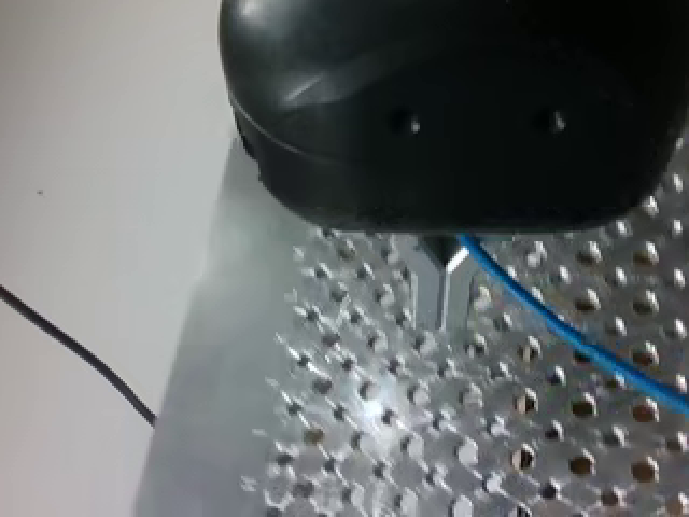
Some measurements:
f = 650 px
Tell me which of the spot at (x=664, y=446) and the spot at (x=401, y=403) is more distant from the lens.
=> the spot at (x=401, y=403)
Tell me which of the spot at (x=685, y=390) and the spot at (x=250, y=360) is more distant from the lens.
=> the spot at (x=250, y=360)
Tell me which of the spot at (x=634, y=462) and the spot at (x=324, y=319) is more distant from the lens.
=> the spot at (x=324, y=319)
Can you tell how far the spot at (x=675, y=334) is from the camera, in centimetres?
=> 22.7 centimeters
